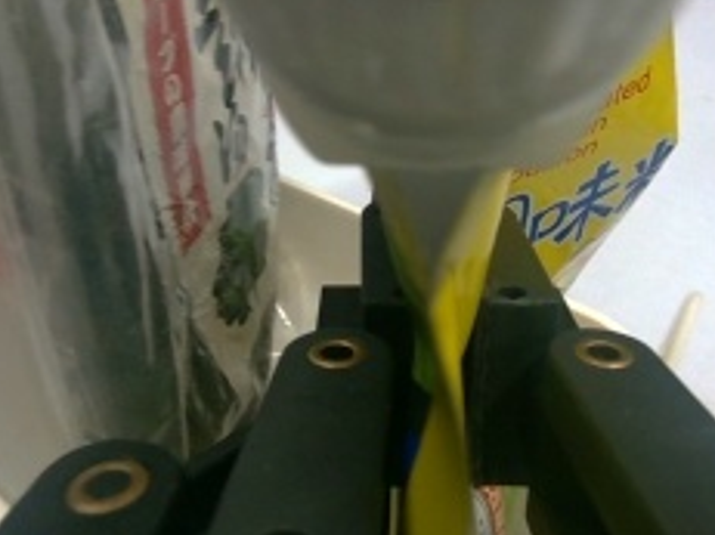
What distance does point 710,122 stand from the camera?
1.264ft

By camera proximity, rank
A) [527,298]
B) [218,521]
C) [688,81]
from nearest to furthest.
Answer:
1. [218,521]
2. [527,298]
3. [688,81]

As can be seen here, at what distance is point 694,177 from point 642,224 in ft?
0.184

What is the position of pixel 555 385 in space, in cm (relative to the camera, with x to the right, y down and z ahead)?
(2.2, 1.3, 7.4)

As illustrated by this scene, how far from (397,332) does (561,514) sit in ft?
0.099

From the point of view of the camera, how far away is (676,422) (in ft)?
0.214

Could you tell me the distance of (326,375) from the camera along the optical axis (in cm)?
7.5

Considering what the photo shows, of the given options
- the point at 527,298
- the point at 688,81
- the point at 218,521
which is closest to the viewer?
the point at 218,521

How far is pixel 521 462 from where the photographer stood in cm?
8.5

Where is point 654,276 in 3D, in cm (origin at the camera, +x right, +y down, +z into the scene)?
(12.9, 0.4, 28.5)

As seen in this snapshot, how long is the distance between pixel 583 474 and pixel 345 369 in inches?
1.09

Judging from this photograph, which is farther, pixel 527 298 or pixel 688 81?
pixel 688 81

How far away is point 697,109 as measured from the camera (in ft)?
1.300

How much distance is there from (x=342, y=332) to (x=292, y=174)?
0.904 ft

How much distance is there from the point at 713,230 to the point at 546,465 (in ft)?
0.906

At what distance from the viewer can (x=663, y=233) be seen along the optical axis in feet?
1.008

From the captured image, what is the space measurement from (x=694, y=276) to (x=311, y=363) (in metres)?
0.257

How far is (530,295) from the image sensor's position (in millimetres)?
83

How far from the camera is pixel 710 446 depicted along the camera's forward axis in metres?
0.061

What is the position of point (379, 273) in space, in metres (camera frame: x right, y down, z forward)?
(0.003, 0.001, 0.095)

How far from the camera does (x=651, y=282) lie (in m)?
0.282
